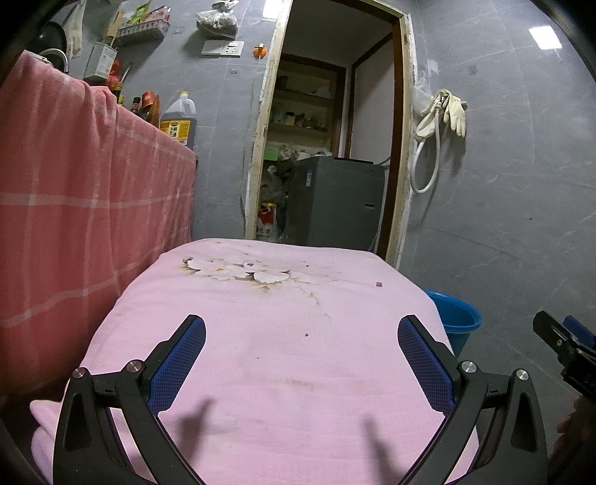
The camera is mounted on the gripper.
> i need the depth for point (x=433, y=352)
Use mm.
74 mm.
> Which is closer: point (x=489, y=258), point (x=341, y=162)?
Point (x=489, y=258).
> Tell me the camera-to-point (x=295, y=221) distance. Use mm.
1552 mm.
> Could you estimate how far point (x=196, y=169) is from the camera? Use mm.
757 mm.
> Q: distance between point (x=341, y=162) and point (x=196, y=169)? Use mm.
831 mm.
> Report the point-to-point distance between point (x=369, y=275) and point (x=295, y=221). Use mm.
1210 mm.
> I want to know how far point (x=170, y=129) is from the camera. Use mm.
616 mm.
